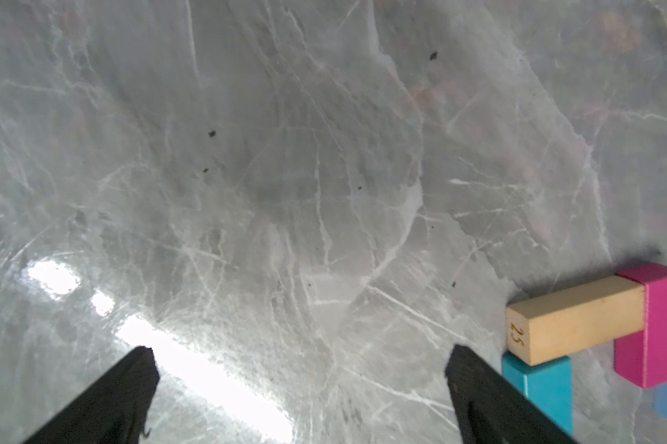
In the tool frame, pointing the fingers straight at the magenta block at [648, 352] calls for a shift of 18.8cm to the right and 6.6cm down.
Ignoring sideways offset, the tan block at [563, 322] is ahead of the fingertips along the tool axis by 4.8cm.
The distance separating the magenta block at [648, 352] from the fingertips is 20.6cm.
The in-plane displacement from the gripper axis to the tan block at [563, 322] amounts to 13.0cm to the right and 4.0cm down.
